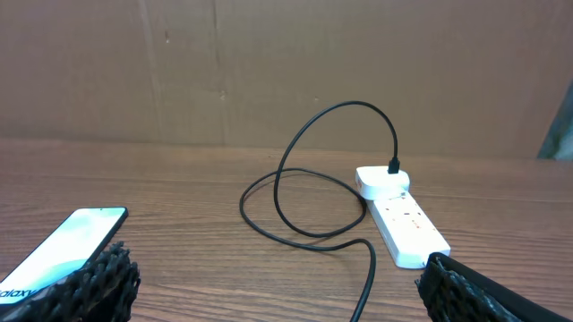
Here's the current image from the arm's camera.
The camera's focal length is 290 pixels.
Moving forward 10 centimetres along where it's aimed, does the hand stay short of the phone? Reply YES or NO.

YES.

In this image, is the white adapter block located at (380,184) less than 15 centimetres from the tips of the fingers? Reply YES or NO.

NO.

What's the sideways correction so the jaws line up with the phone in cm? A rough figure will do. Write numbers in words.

Twenty-five centimetres to the left.

